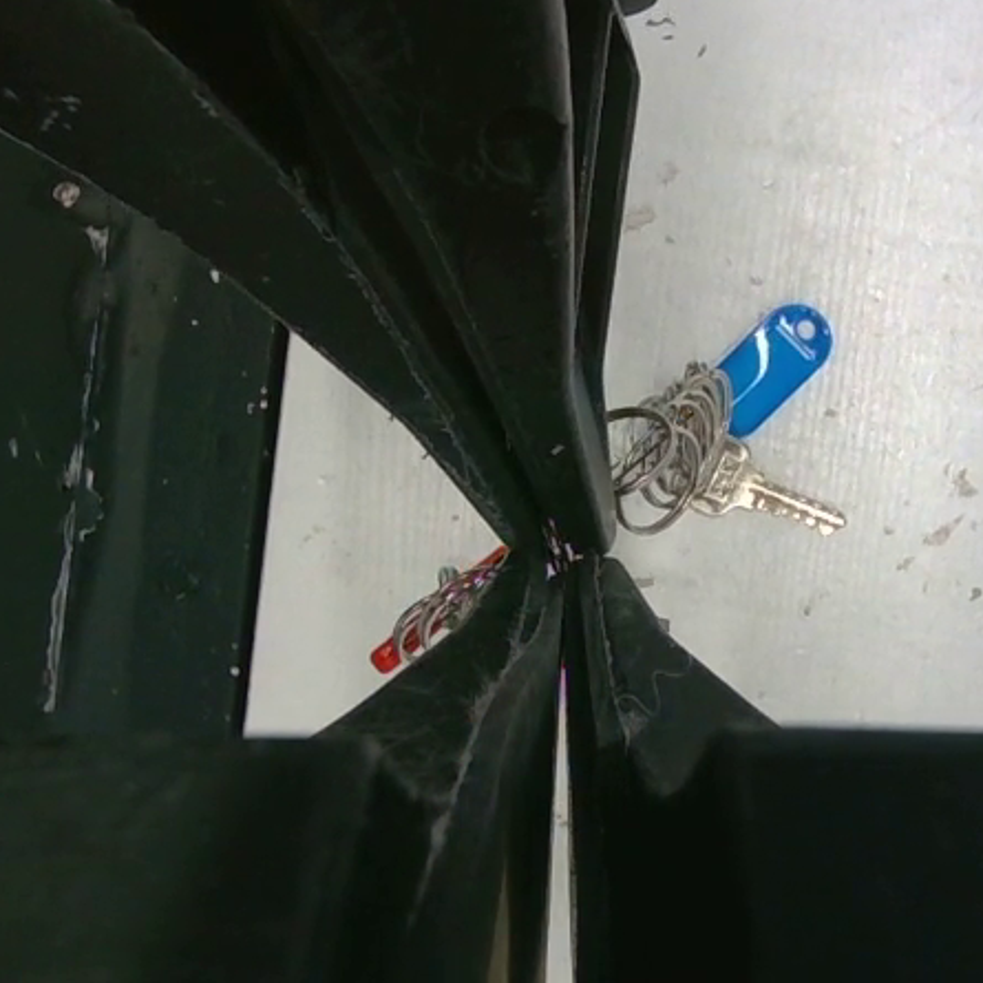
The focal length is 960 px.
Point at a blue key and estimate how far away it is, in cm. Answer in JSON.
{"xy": [778, 356], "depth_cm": 29.4}
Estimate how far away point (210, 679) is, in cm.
31.3
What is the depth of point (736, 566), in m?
0.29
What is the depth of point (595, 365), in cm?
15.0
